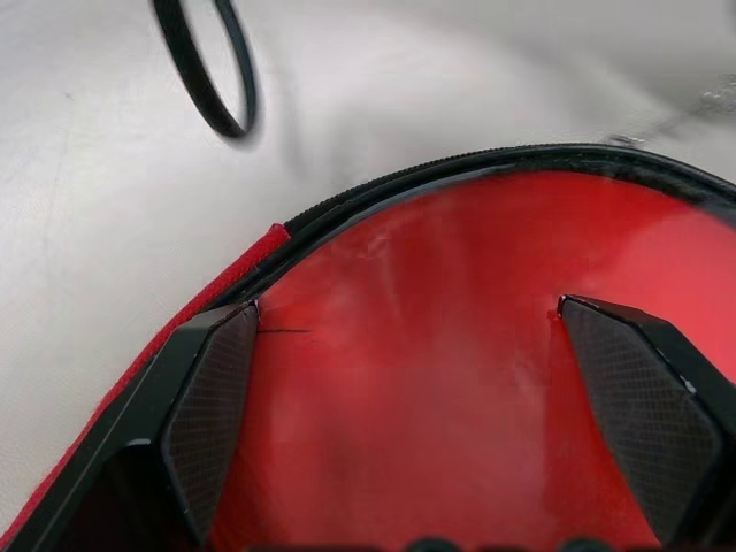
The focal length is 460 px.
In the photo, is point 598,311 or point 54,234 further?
point 54,234

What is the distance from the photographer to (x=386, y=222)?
11.3cm

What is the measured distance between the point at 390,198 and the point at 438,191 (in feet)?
0.042

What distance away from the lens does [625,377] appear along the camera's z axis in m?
0.077

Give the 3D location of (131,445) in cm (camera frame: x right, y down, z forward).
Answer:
(-2.9, 2.1, 5.6)

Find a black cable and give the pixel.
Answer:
[207, 69]

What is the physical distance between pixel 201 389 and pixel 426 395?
48 millimetres

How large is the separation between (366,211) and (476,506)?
70 mm

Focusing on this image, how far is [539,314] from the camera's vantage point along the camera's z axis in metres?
0.107

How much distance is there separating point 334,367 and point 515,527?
0.047 metres

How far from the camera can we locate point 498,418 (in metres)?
0.096

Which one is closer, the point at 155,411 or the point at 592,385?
the point at 155,411

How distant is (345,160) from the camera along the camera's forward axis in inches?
5.62

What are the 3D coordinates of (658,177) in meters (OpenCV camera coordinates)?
(0.083, -0.028, 0.126)

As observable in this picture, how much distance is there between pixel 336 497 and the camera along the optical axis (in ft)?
0.286

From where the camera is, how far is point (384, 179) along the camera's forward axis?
119 mm

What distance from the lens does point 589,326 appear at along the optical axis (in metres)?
0.091
